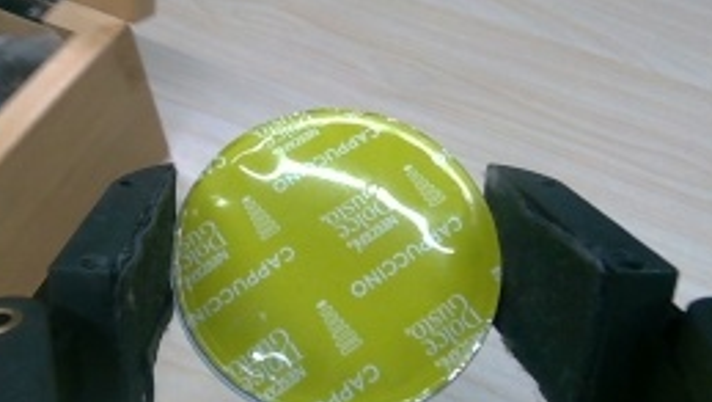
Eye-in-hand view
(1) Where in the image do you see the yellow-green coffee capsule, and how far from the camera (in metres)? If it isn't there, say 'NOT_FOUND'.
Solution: column 339, row 262, 0.083 m
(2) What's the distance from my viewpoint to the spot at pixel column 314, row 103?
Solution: Approximately 0.267 m.
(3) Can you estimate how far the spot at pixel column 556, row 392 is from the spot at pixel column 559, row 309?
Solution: Approximately 0.011 m.
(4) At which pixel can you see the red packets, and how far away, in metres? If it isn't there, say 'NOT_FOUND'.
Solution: NOT_FOUND
